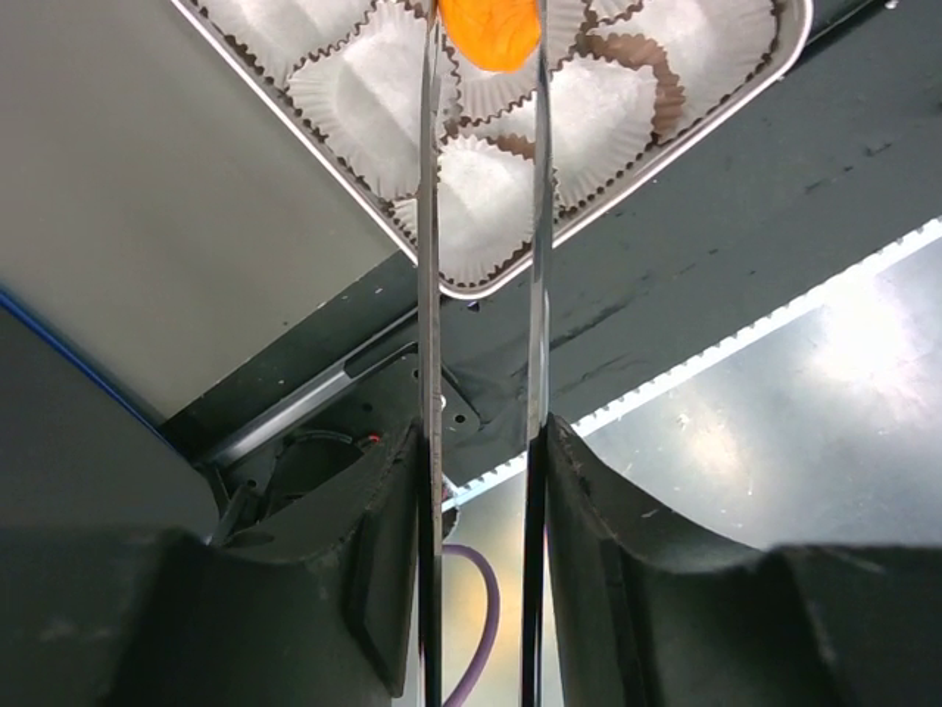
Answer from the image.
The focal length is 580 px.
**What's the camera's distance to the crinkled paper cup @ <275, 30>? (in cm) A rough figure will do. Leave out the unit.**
24

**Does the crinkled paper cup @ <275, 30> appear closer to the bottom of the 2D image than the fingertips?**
No

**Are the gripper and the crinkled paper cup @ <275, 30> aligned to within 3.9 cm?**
No

